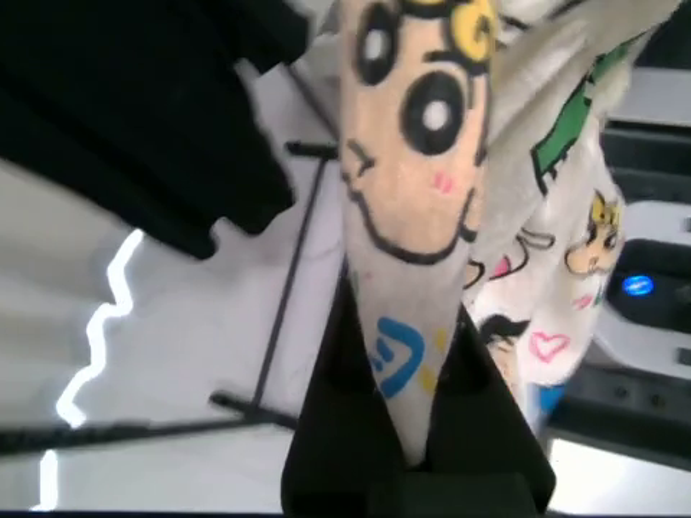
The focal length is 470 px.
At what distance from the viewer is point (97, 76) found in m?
0.552

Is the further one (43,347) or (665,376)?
(43,347)

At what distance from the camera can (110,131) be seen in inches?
24.25

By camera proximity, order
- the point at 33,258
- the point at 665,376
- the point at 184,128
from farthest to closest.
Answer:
the point at 33,258 > the point at 184,128 > the point at 665,376

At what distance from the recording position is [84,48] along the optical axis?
20.50 inches

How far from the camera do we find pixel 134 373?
1.275m

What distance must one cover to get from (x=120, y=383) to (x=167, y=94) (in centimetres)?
95.0

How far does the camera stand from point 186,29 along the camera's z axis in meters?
0.560

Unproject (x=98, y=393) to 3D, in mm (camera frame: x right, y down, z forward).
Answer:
(-677, 370, 1275)

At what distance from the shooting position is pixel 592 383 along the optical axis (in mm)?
373

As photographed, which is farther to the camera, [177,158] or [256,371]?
[256,371]

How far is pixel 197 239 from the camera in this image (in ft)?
2.820

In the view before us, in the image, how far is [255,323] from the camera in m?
1.252

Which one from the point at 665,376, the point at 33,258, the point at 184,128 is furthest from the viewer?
the point at 33,258

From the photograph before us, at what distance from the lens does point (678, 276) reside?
374 mm

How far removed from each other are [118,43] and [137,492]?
109.3 cm

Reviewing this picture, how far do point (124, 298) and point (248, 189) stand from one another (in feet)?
2.291

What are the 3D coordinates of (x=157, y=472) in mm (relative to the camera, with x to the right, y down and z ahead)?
(-478, 546, 1182)

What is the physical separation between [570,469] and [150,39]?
0.608 meters

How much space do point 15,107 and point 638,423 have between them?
0.706 metres

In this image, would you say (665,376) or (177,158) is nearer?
(665,376)

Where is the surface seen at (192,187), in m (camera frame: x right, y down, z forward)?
(-0.246, -0.115, 0.754)

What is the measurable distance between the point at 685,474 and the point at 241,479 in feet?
3.385
